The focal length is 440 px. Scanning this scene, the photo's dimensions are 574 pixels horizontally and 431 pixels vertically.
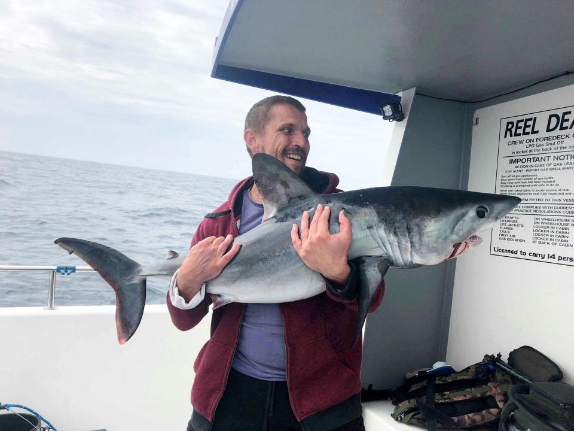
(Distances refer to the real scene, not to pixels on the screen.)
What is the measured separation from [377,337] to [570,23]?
2.16 metres

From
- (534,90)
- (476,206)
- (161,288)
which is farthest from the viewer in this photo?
(161,288)

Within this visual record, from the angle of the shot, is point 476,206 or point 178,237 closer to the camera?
point 476,206

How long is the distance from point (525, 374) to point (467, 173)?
1.39m

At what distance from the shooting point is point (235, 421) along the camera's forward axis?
145cm

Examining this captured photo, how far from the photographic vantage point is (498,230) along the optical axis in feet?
9.58

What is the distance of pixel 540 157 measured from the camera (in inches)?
105

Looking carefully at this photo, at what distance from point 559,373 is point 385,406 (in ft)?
3.53

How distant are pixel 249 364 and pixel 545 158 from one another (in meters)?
2.21

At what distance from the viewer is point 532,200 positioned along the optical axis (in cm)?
271

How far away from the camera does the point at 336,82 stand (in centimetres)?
306

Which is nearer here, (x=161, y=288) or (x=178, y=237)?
(x=161, y=288)

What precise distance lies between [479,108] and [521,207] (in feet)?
2.66

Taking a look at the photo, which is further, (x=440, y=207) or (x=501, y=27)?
(x=501, y=27)

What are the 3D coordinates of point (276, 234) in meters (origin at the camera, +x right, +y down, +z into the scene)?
(-0.03, 0.06, 1.46)

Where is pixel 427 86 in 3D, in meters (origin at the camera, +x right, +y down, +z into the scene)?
(0.95, -0.87, 2.97)

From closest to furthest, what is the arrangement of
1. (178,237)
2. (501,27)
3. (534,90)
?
(501,27) < (534,90) < (178,237)

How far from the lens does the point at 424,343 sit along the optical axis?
3273mm

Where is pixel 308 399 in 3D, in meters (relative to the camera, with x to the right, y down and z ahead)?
(0.07, 0.58, 1.40)

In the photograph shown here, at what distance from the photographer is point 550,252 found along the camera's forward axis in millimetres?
2590

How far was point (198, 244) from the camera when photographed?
4.78 ft

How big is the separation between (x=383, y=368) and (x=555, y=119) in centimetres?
196

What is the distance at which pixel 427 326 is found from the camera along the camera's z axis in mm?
3275
